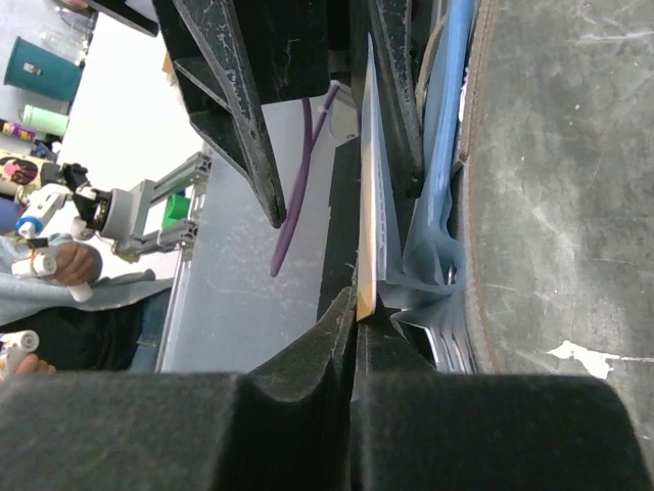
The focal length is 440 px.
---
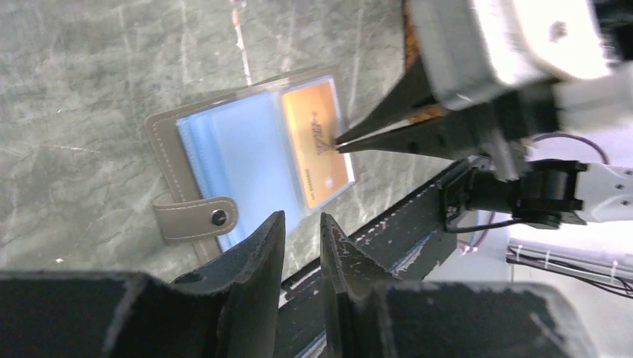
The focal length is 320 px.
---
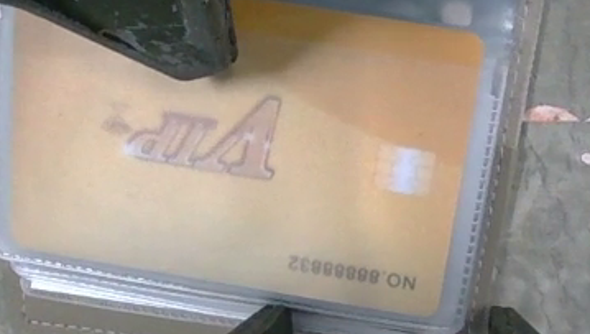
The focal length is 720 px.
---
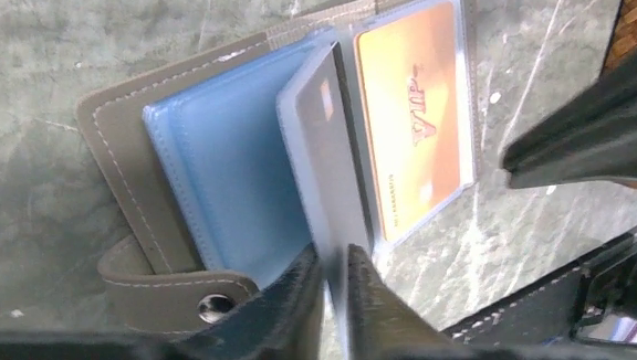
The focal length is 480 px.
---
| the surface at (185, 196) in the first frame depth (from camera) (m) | 0.870 |
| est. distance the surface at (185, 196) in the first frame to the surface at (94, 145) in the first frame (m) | 1.583 |
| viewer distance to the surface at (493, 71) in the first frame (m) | 0.320 |
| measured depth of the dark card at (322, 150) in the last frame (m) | 0.135 |
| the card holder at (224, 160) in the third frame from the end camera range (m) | 0.186 |
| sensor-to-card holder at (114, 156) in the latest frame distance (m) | 0.134 |
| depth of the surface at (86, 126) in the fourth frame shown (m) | 0.128 |
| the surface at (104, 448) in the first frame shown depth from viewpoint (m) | 0.032 |
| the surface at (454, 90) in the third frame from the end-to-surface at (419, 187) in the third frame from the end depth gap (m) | 0.304 |
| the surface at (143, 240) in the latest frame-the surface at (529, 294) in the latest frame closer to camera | surface at (143, 240) in the latest frame |
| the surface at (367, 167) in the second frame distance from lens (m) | 0.313 |
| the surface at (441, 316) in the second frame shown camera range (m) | 0.032 |
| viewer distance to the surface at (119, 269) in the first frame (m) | 1.129 |
